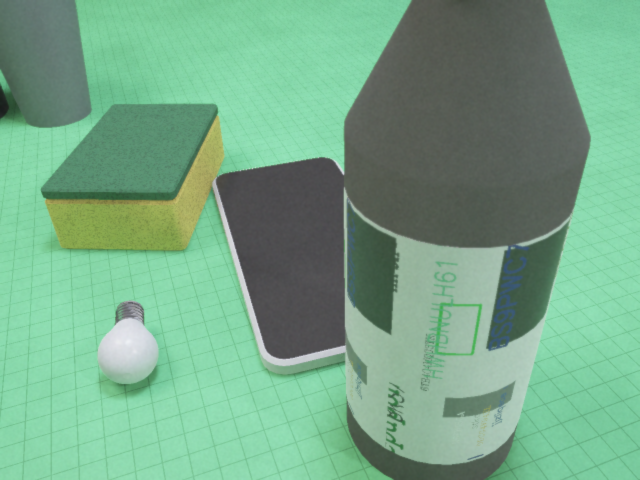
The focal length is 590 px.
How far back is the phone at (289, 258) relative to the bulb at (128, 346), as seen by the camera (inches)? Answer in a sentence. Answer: It's 2.4 inches farther away.
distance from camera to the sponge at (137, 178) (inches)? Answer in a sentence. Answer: The depth is 11.6 inches.
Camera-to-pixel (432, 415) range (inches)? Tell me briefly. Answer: Approximately 6.8 inches.
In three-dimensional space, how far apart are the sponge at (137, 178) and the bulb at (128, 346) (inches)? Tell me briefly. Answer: Estimated: 4.0 inches.
